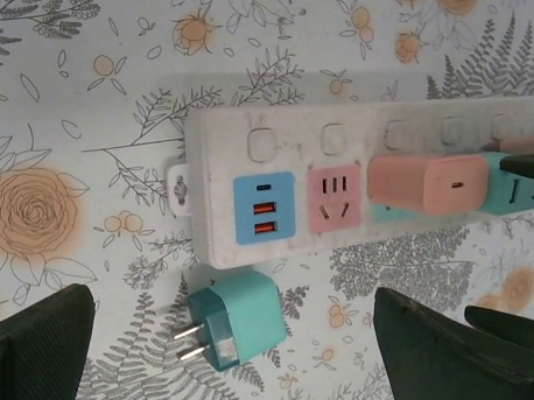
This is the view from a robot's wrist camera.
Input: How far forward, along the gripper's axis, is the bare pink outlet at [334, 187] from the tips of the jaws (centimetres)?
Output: around 9.7 centimetres
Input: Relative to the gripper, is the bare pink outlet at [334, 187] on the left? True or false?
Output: false
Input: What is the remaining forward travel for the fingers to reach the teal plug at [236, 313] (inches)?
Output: around 1.6 inches
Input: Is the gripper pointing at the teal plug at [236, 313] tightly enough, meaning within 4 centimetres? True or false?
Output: false
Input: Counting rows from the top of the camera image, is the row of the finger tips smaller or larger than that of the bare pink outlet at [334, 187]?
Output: larger
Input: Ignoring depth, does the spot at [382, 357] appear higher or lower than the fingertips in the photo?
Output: lower
